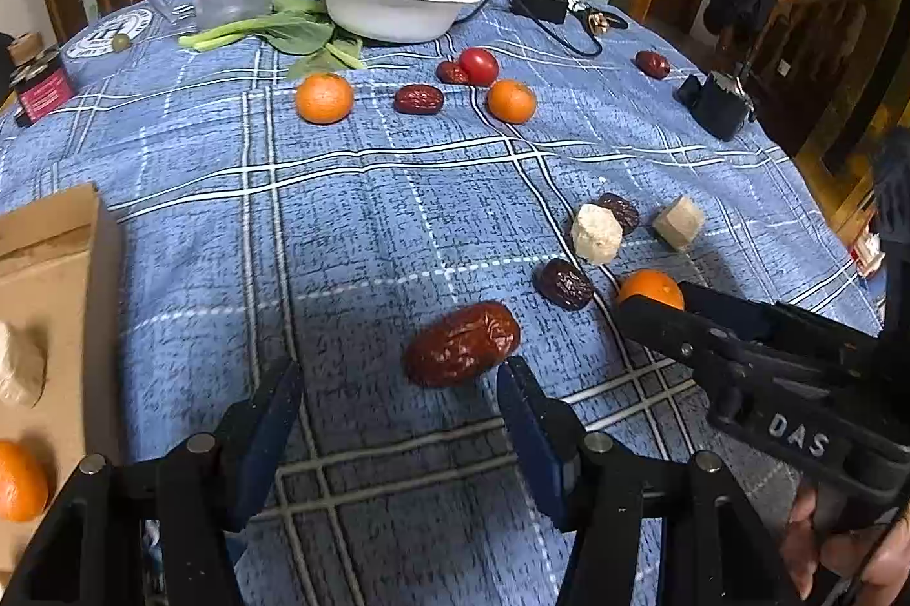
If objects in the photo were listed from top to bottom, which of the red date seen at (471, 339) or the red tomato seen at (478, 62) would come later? The red date
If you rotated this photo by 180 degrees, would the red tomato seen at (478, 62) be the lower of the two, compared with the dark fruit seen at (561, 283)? Yes
